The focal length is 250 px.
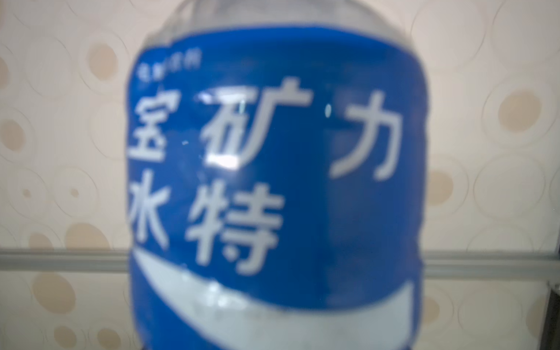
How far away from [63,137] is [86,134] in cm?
4.9

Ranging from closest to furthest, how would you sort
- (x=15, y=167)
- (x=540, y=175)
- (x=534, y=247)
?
1. (x=540, y=175)
2. (x=534, y=247)
3. (x=15, y=167)

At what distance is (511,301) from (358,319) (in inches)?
22.21

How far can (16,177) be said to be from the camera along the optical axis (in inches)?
19.45

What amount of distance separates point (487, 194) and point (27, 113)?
0.84 m

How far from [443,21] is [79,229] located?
0.75 m

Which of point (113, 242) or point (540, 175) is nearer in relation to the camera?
point (540, 175)

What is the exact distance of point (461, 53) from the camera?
36.4cm

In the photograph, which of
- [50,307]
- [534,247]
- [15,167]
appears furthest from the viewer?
[50,307]

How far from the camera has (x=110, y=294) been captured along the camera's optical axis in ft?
1.80

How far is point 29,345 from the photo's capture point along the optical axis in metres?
0.61

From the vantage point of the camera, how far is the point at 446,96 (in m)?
0.38

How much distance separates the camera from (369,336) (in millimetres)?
69

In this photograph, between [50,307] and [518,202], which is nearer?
[518,202]

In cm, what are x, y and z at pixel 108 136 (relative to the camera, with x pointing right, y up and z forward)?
(-32.3, 6.9, 45.2)

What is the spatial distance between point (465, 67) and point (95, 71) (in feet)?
2.01

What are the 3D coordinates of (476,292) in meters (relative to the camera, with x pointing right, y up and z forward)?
(0.351, -0.196, 0.456)

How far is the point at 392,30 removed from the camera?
1.185 ft

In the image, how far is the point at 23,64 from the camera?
43.2 centimetres

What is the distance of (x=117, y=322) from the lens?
0.57 metres

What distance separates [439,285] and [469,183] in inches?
7.17

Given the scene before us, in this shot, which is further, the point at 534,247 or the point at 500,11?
the point at 534,247

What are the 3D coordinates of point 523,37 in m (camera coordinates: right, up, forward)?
(0.354, 0.188, 0.352)
